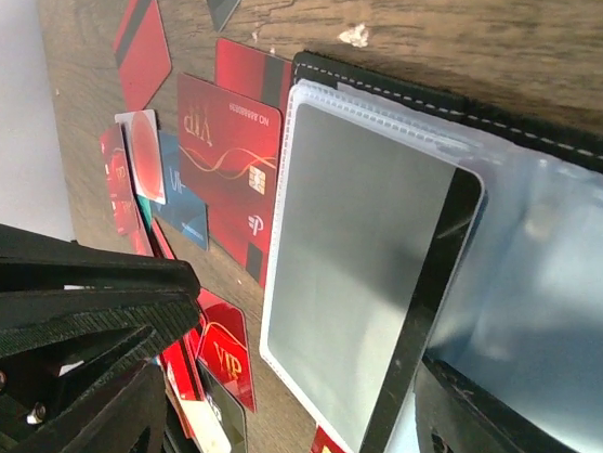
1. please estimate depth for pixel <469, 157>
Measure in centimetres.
About 7.6cm
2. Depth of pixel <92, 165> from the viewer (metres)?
About 0.394m
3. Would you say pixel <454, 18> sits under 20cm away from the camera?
Yes
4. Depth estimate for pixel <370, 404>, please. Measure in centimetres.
About 10.6cm
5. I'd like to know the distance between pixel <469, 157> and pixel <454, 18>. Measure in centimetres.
About 3.1cm
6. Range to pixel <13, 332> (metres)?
About 0.117m
